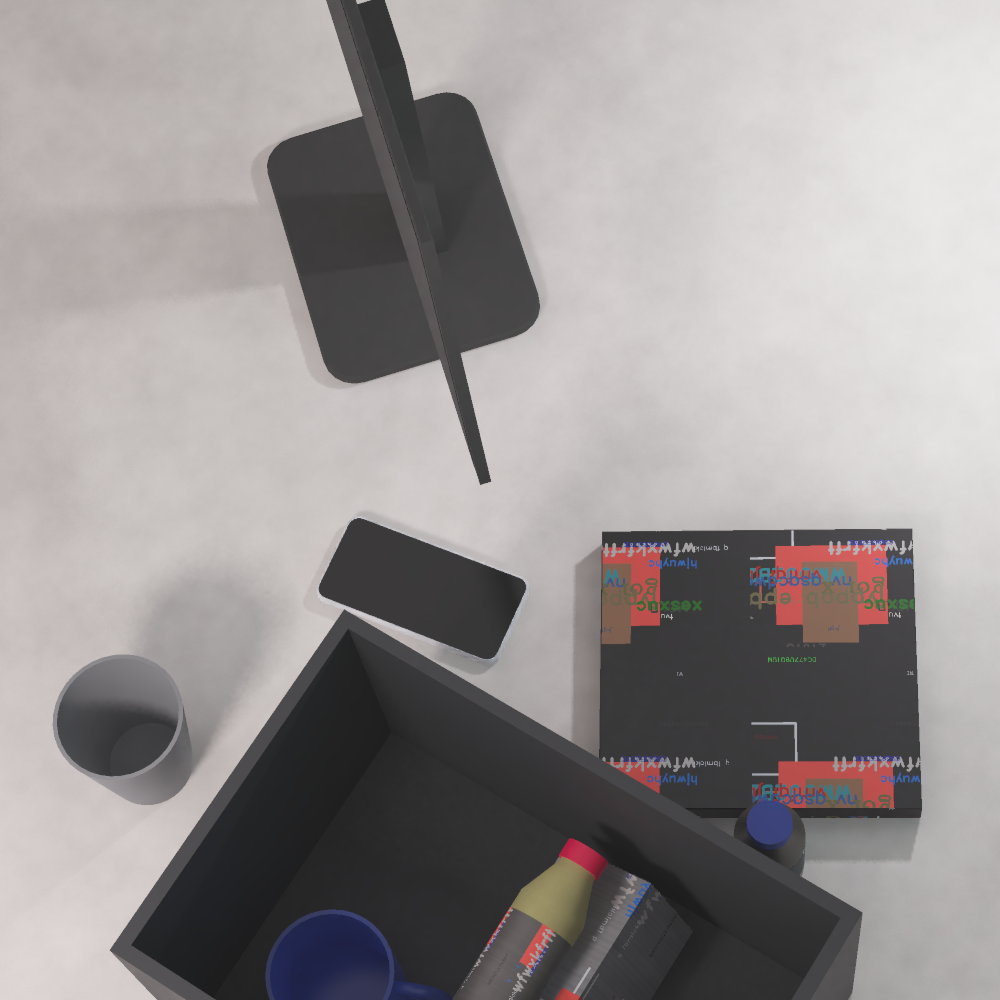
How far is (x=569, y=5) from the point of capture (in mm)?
2160

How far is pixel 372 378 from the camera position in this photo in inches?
80.49

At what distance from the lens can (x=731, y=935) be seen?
6.094 ft

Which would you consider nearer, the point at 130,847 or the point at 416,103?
the point at 130,847

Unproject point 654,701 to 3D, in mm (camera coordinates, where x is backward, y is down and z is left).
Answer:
(-1907, 141, -108)

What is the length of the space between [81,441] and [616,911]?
571 mm

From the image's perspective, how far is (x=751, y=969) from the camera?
1.85m

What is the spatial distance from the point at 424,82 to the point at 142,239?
0.26 meters

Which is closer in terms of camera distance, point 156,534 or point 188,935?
point 188,935

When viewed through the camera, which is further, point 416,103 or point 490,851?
point 416,103

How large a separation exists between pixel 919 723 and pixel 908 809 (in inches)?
2.87

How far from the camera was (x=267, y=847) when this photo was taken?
71.42 inches

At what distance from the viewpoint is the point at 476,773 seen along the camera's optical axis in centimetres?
188.8

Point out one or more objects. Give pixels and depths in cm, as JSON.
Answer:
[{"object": "phone", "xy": [423, 590], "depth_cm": 197.0}, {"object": "bottle", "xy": [536, 930], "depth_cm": 173.9}]

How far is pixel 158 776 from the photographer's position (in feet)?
6.11

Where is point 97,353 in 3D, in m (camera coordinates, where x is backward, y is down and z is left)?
(-2.079, -0.112, 0.308)

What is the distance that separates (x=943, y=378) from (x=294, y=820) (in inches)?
22.96

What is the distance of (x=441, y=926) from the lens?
1.88 metres
